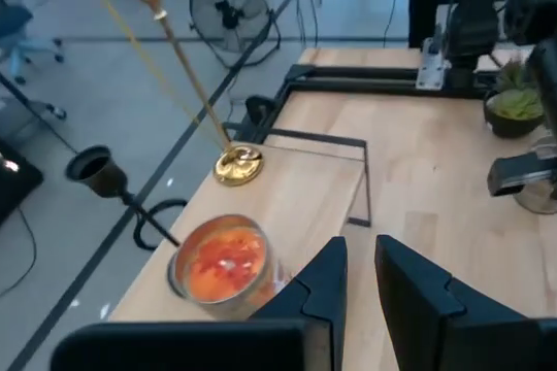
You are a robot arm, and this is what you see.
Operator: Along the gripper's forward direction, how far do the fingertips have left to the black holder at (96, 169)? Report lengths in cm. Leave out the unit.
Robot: 12.7
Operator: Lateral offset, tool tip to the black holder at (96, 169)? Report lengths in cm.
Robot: left by 17.2
